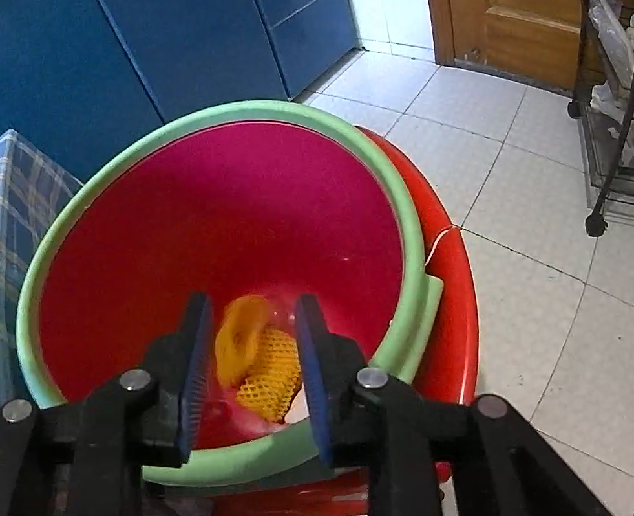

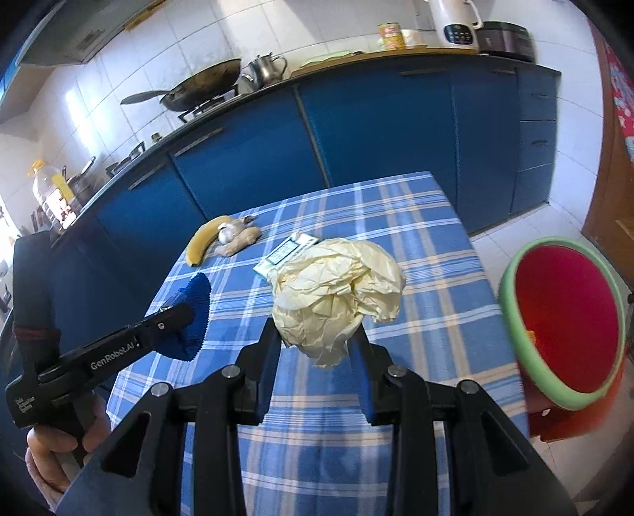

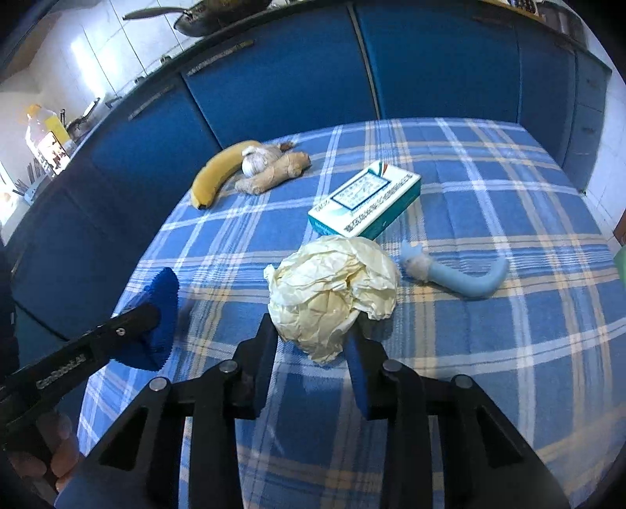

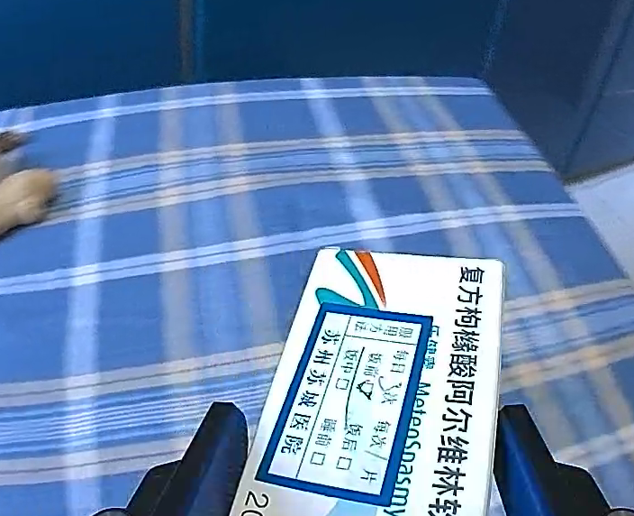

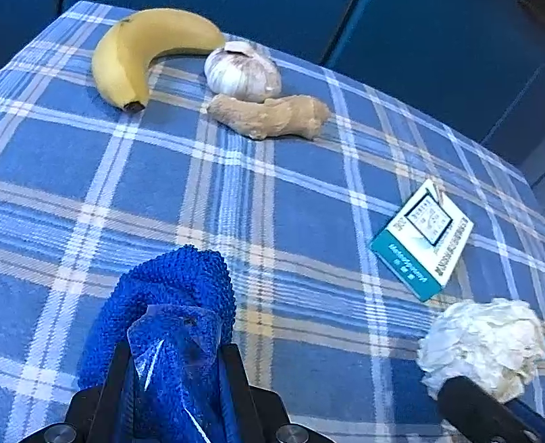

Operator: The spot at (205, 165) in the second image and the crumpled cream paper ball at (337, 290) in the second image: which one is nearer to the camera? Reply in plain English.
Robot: In the depth comparison of the spot at (205, 165) in the second image and the crumpled cream paper ball at (337, 290) in the second image, the closer one is the crumpled cream paper ball at (337, 290) in the second image.
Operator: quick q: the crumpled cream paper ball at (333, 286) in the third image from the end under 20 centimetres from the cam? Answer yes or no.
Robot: Yes.
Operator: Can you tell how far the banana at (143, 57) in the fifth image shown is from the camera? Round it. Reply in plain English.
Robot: The depth of the banana at (143, 57) in the fifth image shown is 25 centimetres.
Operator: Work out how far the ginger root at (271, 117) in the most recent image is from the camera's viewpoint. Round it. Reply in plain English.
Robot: The range from the camera to the ginger root at (271, 117) in the most recent image is 27 centimetres.
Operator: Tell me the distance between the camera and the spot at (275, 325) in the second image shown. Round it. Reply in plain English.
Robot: The image puts the spot at (275, 325) in the second image shown at a depth of 11 centimetres.
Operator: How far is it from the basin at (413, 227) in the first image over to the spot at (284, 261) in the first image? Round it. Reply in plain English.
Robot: Between the basin at (413, 227) in the first image and the spot at (284, 261) in the first image, the distance is 19 centimetres.
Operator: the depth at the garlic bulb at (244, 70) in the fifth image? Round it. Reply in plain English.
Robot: In camera coordinates, the garlic bulb at (244, 70) in the fifth image has a depth of 27 centimetres.
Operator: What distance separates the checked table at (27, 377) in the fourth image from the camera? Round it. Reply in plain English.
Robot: The camera is separated from the checked table at (27, 377) in the fourth image by 23 centimetres.
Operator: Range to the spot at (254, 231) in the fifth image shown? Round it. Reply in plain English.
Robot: Measured from the camera, the spot at (254, 231) in the fifth image shown is 22 centimetres away.
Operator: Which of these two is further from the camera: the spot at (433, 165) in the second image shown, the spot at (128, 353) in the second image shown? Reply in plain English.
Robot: Between the spot at (433, 165) in the second image shown and the spot at (128, 353) in the second image shown, the object deeper in the scene is the spot at (433, 165) in the second image shown.
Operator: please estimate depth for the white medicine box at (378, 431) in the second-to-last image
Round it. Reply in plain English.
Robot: Looking through the camera, the white medicine box at (378, 431) in the second-to-last image is about 11 centimetres away.
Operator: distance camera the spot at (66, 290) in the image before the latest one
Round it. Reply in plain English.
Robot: The camera sees the spot at (66, 290) in the image before the latest one at a depth of 26 centimetres.
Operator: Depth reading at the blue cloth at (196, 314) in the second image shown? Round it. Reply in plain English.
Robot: The blue cloth at (196, 314) in the second image shown lies at roughly 19 centimetres from the camera.
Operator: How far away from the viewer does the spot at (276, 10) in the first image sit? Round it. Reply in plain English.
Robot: The spot at (276, 10) in the first image appears at a camera distance of 91 centimetres.
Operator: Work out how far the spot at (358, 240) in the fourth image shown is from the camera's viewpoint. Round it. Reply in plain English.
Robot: Looking through the camera, the spot at (358, 240) in the fourth image shown is about 30 centimetres away.
